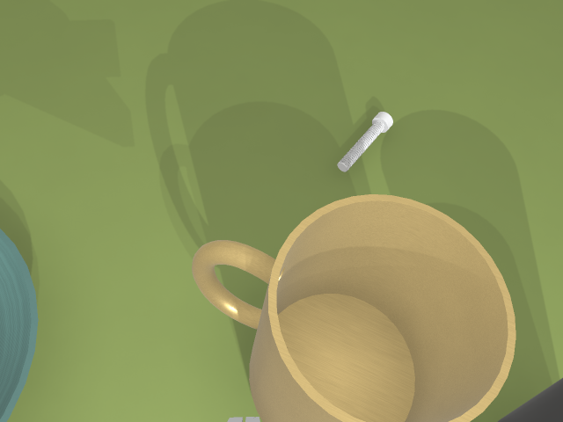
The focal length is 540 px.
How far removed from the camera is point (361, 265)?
268mm

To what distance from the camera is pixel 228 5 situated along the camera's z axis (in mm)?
413

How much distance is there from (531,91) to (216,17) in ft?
0.804

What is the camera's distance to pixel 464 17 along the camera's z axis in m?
0.439

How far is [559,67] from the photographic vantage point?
42.3cm

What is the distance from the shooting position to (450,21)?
435 millimetres

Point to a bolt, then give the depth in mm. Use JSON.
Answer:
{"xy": [366, 140], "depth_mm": 353}

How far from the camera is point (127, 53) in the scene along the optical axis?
378 mm

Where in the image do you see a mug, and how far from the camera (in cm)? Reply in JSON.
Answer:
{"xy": [371, 316], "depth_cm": 29.9}

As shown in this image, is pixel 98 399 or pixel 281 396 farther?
pixel 98 399

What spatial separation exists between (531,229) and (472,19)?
194 mm

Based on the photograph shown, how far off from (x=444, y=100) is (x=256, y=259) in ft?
0.799

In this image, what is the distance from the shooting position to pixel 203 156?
343mm

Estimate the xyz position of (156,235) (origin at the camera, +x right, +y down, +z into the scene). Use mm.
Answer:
(-72, 14, 313)

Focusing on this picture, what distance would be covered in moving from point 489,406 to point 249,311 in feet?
0.460

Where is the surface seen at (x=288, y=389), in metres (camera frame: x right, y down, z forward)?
(0.002, 0.063, 0.190)

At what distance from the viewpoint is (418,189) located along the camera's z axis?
350 millimetres
